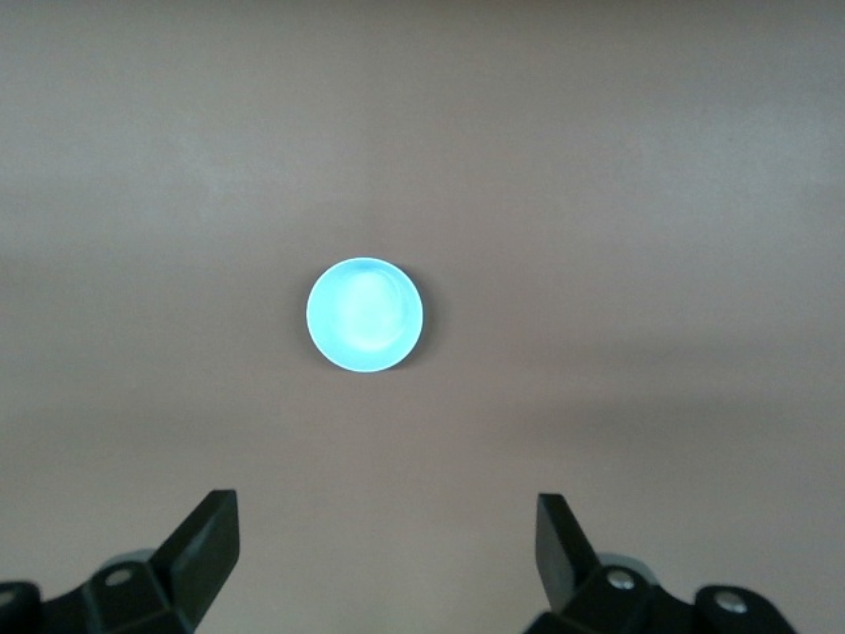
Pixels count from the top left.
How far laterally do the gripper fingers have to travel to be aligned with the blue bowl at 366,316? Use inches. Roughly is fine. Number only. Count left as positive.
+2
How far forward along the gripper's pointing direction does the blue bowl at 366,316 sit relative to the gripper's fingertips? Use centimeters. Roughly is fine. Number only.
41
